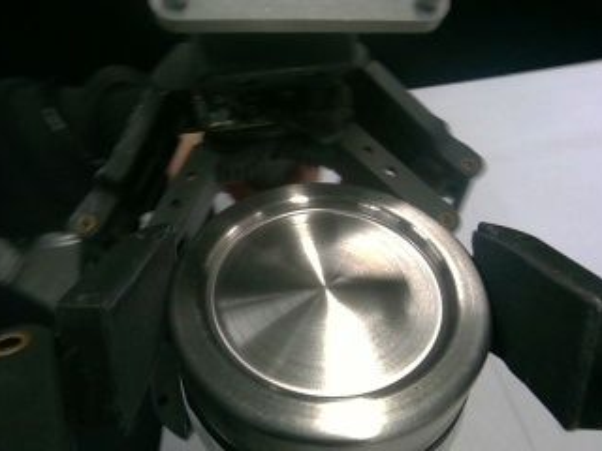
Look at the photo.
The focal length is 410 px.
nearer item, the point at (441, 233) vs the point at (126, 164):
point at (441, 233)
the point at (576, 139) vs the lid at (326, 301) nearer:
lid at (326, 301)
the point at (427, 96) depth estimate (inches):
19.4
